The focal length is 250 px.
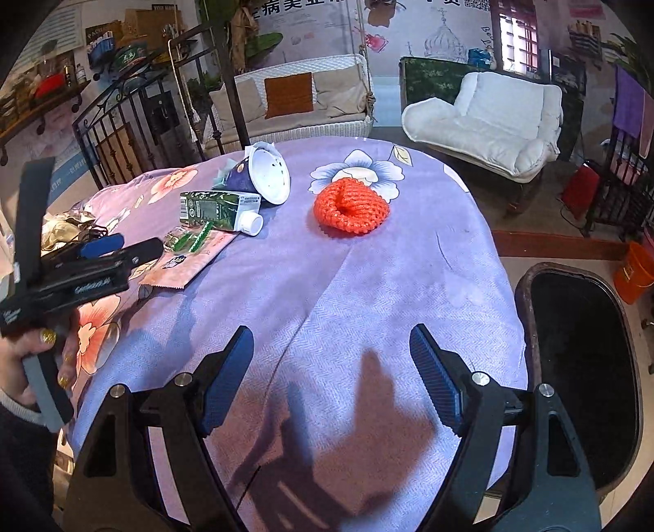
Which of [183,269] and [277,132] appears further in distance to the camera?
[277,132]

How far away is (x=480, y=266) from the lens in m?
0.203

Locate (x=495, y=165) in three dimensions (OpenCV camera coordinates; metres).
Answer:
(0.698, -0.423, 0.849)

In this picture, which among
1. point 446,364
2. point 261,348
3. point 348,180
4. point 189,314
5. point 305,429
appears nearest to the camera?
point 446,364

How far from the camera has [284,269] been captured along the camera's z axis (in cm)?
24.9

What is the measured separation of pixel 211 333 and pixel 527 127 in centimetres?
181.8

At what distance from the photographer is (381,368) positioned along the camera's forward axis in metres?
0.152

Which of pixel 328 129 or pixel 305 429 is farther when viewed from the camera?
pixel 328 129

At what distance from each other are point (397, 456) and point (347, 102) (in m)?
1.556

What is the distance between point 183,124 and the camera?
4.845 ft

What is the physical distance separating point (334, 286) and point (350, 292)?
1.6 centimetres

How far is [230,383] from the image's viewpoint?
0.277ft

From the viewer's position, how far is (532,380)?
0.496 feet

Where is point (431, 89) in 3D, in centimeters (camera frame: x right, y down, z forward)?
(80.9, -143.1, 157.5)

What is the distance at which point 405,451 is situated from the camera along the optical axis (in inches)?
4.37

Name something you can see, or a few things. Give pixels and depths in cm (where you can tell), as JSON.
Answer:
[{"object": "orange bucket", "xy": [638, 270]}, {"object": "black bin", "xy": [581, 368]}, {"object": "armchair", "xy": [491, 123], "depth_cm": 118.7}, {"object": "orange net", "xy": [352, 207]}]

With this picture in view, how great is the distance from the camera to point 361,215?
0.855 ft

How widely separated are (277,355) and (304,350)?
0.073ft
